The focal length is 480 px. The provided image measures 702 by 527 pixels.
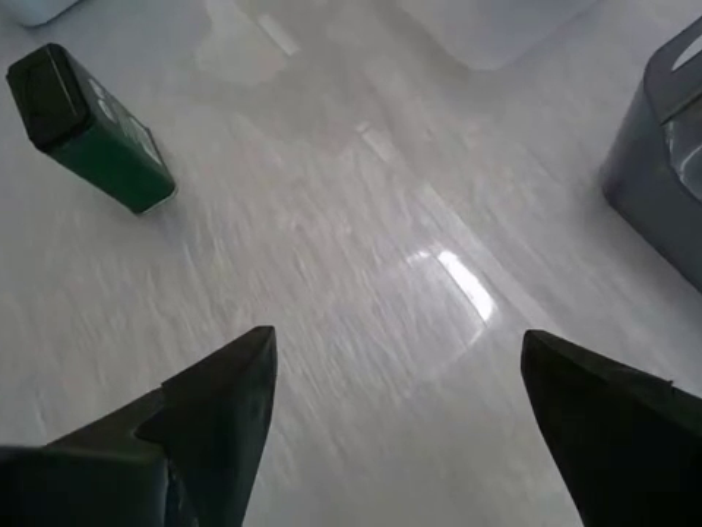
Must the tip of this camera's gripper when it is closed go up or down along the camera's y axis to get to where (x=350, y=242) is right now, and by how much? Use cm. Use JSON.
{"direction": "up", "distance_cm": 3.1}

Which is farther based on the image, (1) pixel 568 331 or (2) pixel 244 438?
(1) pixel 568 331

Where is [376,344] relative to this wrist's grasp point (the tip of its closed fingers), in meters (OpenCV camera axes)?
(0.001, 0.024, 0.142)

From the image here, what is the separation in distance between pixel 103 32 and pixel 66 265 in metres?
0.180

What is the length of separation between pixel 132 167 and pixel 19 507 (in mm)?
251

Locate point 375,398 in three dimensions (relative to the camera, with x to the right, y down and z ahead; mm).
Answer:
(13, 70, 243)

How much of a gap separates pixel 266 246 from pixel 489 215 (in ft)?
0.419

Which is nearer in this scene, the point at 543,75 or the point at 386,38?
the point at 543,75

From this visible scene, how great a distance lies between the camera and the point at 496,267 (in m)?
0.252

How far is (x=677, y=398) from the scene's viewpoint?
70mm

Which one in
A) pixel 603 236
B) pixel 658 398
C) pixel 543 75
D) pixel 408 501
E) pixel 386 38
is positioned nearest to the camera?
pixel 658 398

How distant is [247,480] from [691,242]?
21.9 cm

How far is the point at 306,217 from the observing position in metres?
0.279

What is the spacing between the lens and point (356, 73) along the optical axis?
0.996ft

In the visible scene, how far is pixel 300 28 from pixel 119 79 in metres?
0.133

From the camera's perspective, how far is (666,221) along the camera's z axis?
0.712 ft

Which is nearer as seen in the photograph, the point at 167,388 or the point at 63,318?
the point at 167,388

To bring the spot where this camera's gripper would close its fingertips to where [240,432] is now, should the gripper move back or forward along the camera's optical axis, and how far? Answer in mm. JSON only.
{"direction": "back", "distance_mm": 26}

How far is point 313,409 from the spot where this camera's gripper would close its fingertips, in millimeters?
152

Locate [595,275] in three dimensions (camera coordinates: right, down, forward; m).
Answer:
(0.127, 0.007, 0.243)

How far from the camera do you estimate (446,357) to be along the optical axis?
243 millimetres

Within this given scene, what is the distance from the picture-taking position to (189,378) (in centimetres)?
7.8

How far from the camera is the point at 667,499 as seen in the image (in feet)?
0.205

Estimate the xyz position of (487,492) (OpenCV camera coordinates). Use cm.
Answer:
(6.5, 10.9, 22.2)

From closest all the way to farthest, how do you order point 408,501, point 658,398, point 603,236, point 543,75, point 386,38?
point 658,398, point 408,501, point 603,236, point 543,75, point 386,38

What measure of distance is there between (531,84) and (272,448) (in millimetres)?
254

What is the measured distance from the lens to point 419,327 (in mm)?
250
